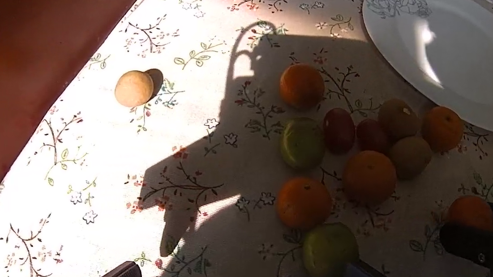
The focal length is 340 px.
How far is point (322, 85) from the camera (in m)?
0.217
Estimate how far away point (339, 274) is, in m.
0.163
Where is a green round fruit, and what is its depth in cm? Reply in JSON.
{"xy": [329, 245], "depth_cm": 16.4}
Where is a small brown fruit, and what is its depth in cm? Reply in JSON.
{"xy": [399, 121], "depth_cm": 19.9}
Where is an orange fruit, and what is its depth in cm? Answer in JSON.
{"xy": [305, 205], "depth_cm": 17.6}
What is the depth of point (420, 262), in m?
0.179
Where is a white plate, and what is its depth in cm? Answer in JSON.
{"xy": [441, 41], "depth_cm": 26.0}
